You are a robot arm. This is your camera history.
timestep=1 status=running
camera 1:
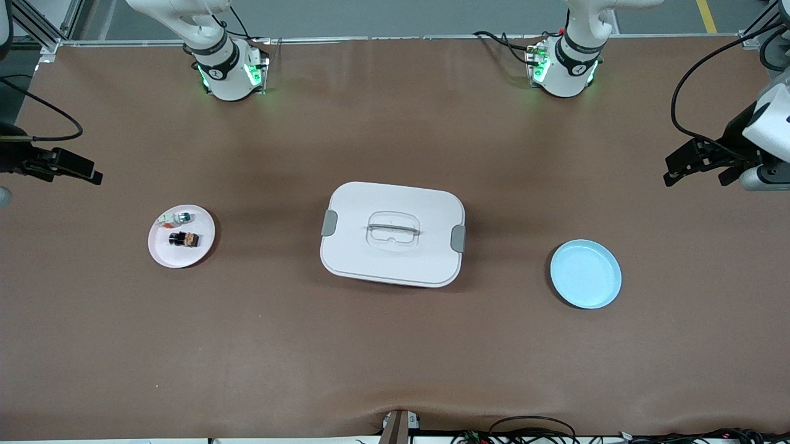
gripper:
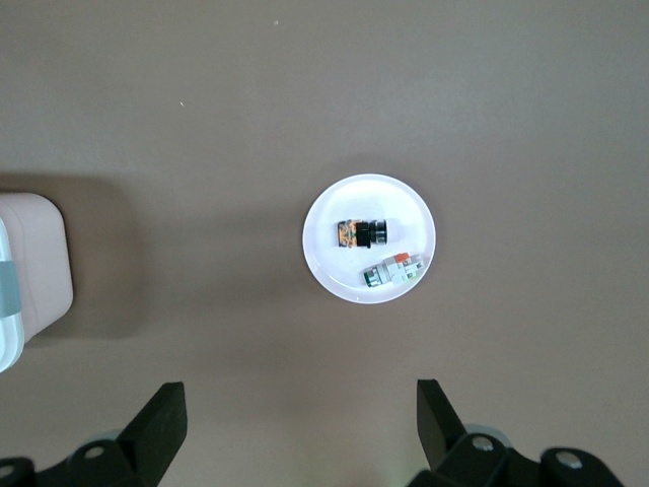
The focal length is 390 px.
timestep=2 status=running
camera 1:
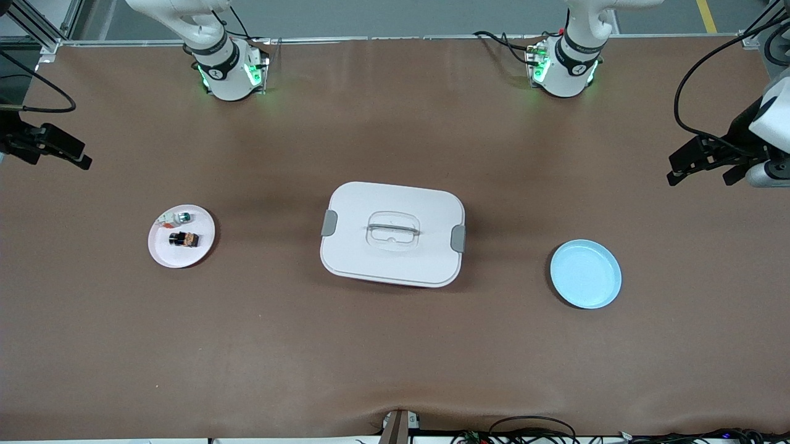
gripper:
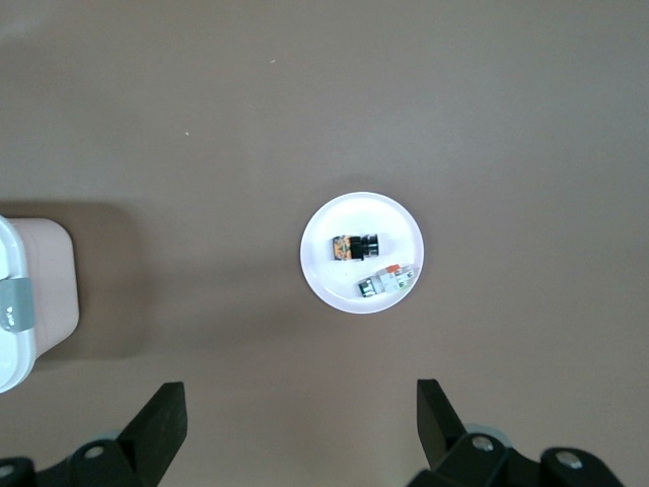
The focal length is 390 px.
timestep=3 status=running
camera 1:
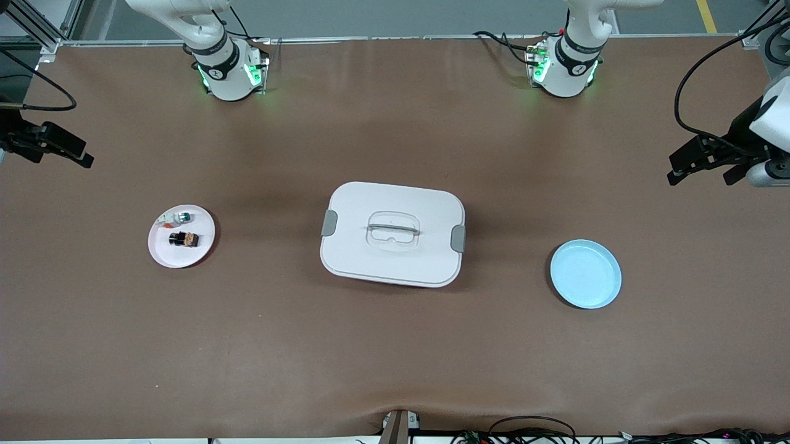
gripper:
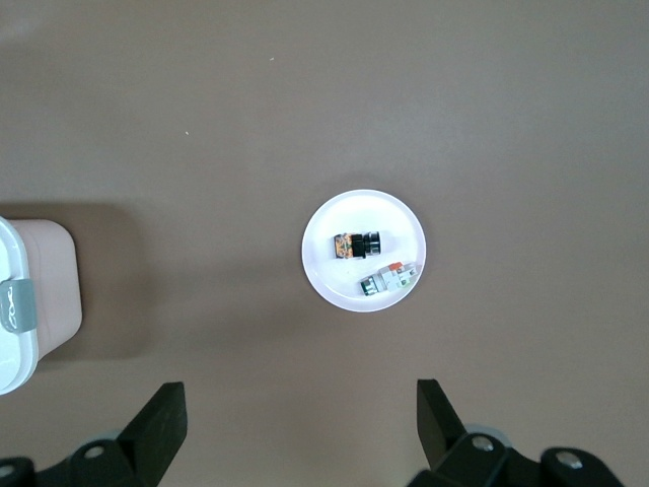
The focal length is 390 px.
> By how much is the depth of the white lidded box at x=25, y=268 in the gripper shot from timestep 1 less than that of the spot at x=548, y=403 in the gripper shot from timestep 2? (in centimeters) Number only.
14.4
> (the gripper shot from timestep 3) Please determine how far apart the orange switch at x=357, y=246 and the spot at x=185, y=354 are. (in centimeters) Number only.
33.3
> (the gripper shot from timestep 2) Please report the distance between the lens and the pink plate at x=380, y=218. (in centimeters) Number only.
59.6
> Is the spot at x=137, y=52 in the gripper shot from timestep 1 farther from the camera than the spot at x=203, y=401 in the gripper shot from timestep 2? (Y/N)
N.
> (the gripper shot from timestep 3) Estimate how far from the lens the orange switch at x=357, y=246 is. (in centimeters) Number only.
57.4
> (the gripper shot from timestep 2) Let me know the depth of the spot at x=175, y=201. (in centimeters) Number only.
60.5
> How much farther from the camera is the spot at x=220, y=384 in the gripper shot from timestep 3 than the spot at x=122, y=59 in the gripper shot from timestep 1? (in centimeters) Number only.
10.7
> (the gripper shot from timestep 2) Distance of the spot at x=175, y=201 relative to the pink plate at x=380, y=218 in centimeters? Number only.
31.6
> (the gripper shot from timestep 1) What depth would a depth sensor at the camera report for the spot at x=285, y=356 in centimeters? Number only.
61.3
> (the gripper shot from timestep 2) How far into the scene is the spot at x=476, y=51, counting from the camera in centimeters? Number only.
56.5
